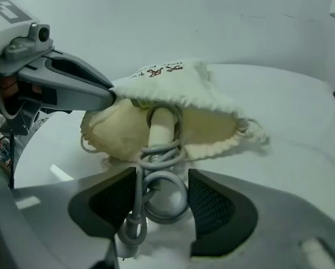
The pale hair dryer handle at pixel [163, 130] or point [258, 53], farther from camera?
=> point [258, 53]
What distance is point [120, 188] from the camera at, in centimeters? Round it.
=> 8cm
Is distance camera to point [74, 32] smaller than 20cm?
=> no
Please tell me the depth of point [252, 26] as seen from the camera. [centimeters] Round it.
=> 22cm
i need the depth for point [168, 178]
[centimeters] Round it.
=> 10cm
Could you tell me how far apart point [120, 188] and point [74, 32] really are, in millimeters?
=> 737mm
